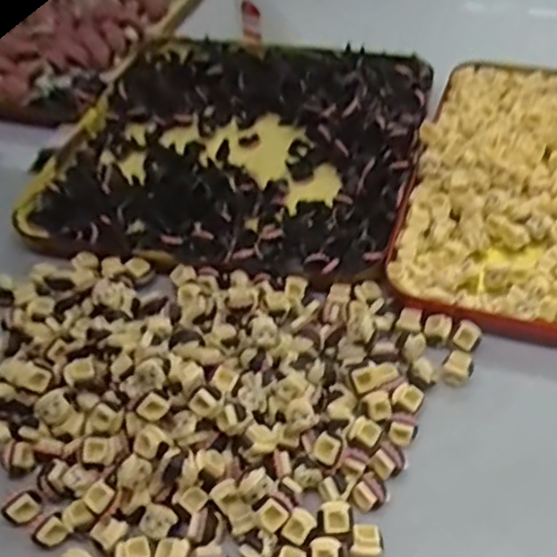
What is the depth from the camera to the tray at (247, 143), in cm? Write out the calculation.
Edge pixels: (34, 169), (400, 201)
Real size across the line of sight ~ 26.0 cm
Size in the image = sqrt((400 - 34)**2 + (201 - 169)**2) = 367 px
Focal length ~ 630 px
Distance = focal length * real size / size in the image = 630 * 26.0 / 367 = 44.6 cm
